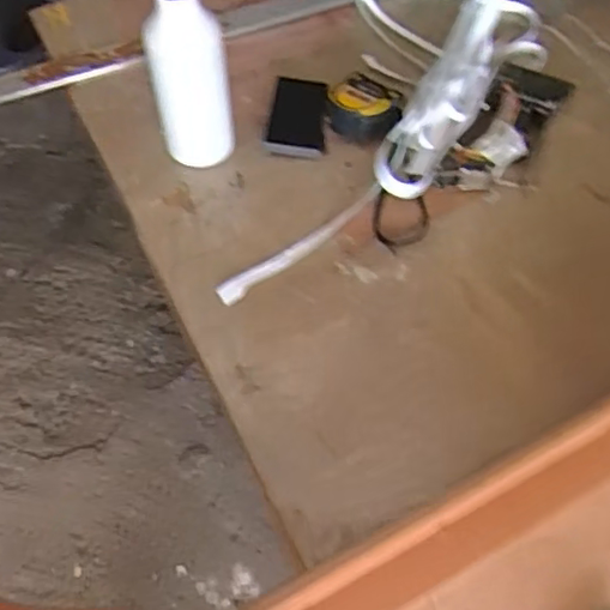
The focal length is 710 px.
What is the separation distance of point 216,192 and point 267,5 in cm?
28.3

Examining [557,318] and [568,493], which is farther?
[557,318]

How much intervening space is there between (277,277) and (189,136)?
0.170 meters

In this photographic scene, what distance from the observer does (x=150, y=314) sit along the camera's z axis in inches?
58.68

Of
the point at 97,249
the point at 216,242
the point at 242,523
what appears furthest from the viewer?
the point at 97,249

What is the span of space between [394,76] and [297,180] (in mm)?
179

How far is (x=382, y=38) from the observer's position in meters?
0.806

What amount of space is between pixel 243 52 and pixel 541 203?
0.372 m

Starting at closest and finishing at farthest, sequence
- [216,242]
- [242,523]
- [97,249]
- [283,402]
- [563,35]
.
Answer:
[283,402]
[216,242]
[563,35]
[242,523]
[97,249]

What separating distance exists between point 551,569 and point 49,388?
1138mm

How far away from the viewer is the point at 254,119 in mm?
748

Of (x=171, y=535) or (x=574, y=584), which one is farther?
(x=171, y=535)

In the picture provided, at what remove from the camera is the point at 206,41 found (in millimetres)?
599

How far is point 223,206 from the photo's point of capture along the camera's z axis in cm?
69.2

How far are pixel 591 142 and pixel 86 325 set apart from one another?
110.1cm

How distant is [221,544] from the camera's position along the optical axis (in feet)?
4.127

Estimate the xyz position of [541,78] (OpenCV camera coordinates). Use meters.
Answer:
(0.248, -0.238, 0.746)

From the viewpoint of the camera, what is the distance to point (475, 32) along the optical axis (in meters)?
0.784

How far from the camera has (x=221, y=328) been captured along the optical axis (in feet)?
2.022

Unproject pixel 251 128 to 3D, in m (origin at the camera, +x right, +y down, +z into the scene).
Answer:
(-0.056, -0.184, 0.735)

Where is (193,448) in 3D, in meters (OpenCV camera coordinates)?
(-0.212, 0.273, 1.346)

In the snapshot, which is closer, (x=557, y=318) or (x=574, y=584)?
(x=574, y=584)

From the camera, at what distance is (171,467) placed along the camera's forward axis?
1326 mm
